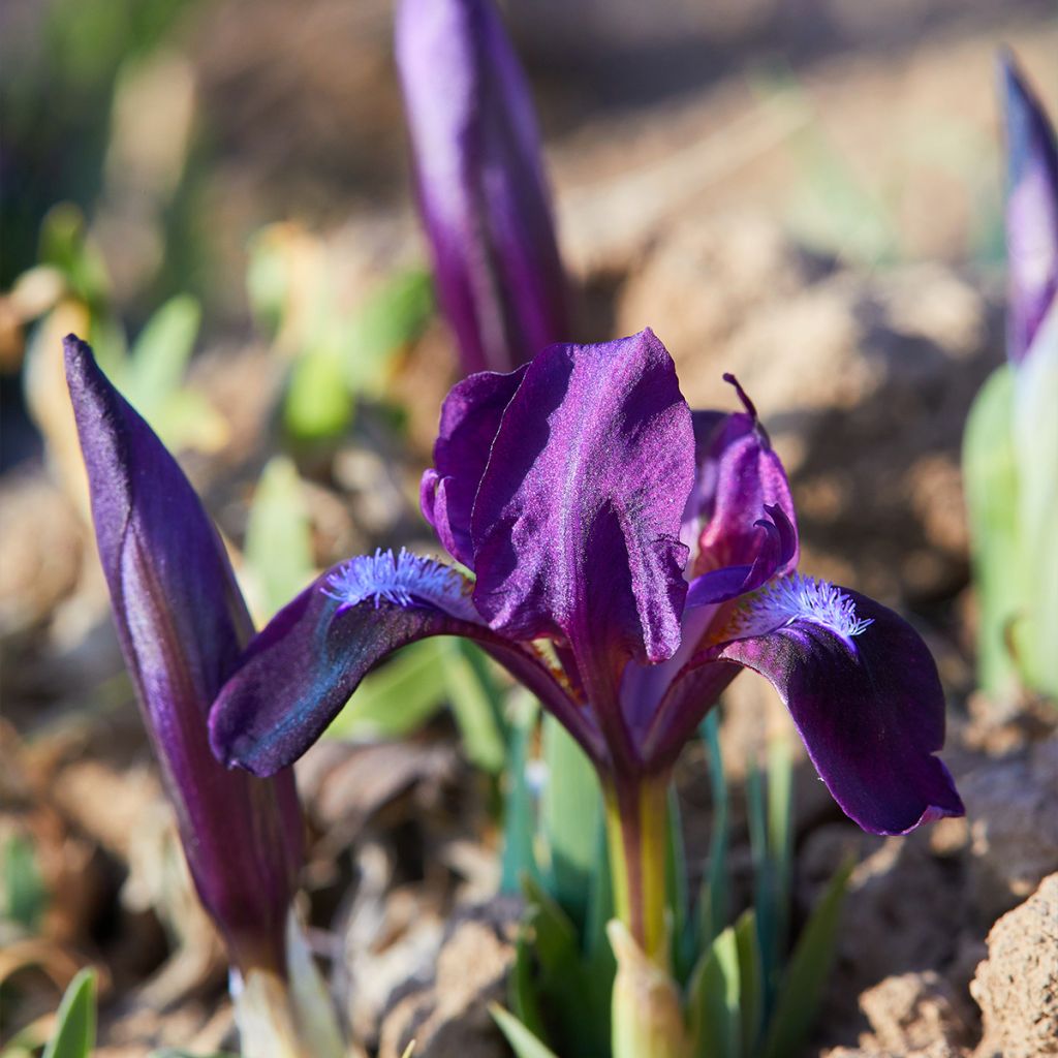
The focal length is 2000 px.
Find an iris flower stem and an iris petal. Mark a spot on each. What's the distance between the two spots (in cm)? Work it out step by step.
Iris flower stem: pixel (640, 860), depth ≈ 16.1 cm
Iris petal: pixel (349, 651), depth ≈ 14.9 cm
Gap in the image plane ≈ 2.8 cm
Depth gap = 16.1 - 14.9 = 1.2 cm
Distance = √(gap in the image plane² + depth gap²) = √(2.8² + 1.2²) = 3.0 cm
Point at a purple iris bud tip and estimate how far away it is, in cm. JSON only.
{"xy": [186, 663], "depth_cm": 15.9}
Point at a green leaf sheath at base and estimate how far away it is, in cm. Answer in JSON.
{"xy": [995, 526], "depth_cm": 21.8}
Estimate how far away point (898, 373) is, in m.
0.246
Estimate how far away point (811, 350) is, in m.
0.244
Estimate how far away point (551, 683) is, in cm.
15.7
